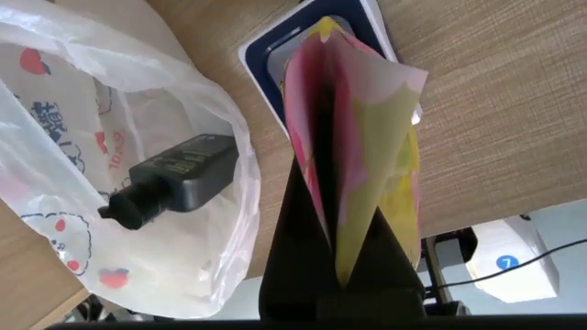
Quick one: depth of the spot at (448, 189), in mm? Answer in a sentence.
The spot at (448, 189) lies at roughly 258 mm from the camera.
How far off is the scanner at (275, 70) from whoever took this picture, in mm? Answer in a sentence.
The scanner at (275, 70) lies at roughly 201 mm from the camera.
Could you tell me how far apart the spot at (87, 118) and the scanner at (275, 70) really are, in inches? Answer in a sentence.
Taking depth into account, the spot at (87, 118) and the scanner at (275, 70) are 10.2 in apart.
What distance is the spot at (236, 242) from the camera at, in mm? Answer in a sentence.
The camera is separated from the spot at (236, 242) by 273 mm.
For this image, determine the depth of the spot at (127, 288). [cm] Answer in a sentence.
From where the picture was taken, the spot at (127, 288) is about 31.2 cm away.
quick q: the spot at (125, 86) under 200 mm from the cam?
no
